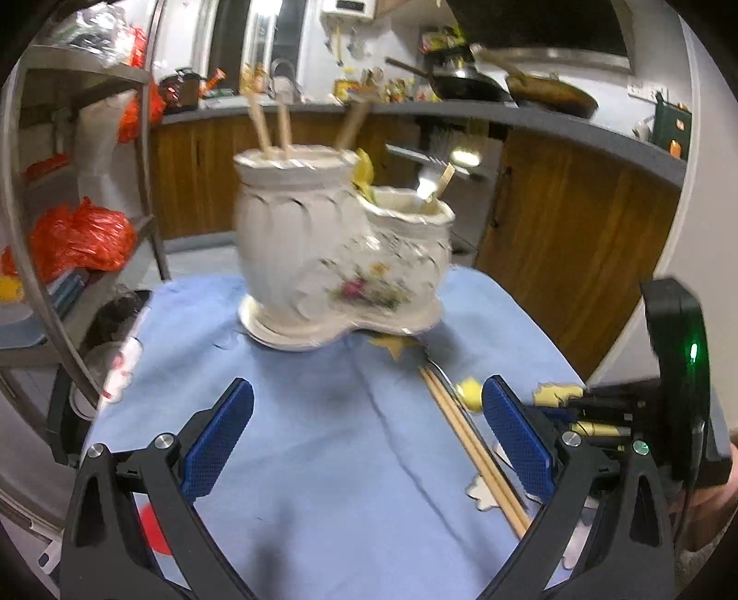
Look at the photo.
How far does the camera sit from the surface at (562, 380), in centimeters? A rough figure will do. 23 centimeters.
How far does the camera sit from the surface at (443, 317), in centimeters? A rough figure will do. 29 centimeters.
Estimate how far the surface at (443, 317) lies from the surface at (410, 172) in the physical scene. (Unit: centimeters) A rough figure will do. 79 centimeters.
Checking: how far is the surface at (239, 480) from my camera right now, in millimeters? 133 millimeters.
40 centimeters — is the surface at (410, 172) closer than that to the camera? No.
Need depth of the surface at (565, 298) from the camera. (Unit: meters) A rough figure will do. 0.44 meters.
